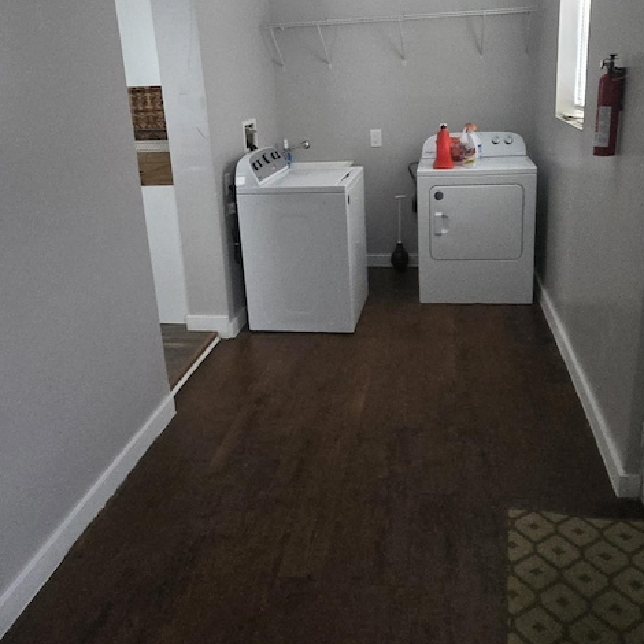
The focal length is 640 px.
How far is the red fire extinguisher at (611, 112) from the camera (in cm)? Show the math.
Opposite edges: (614, 54), (604, 157)
True size ~ 34.1 cm
Size in the image = sqrt((614 - 604)**2 + (157 - 54)**2) = 103 px
Depth = focal length * true size / size in the image = 640 * 34.1 / 103 = 211.9 cm
